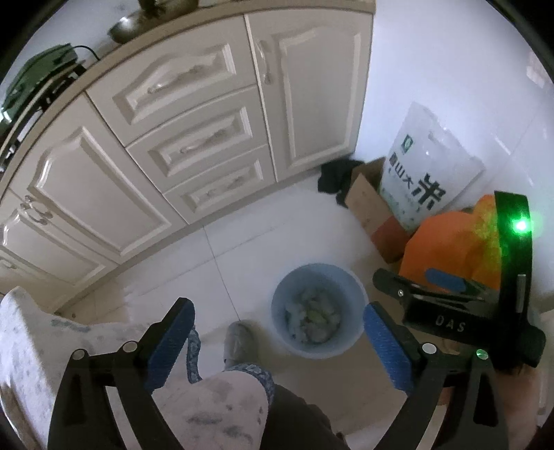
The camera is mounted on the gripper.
For the log: distance between the point at [459, 199] and the point at [195, 93] (centimetres)?
Approximately 61.5 cm.
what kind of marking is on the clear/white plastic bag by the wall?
dark geometric, snowflake-like print
If you measured straight from the white tile floor at pixel [262, 221] to the point at [117, 151] with a ruler, what would you get (centimetres)?
That's roughly 54.8 cm.
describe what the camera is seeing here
A kitchen seen from above, with pale panelled cabinets, a tiled floor, a round blue tub with something in it, bags by the wall and black gripper parts in the foreground.
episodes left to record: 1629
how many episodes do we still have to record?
There are 1629 episodes left to record.
Seen from the camera, which is farther off, the white tile floor at pixel [262, 221] or the point at [158, 137]?
I think the white tile floor at pixel [262, 221].
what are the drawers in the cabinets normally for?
They're for storing kitchen items like cutlery and utensils.
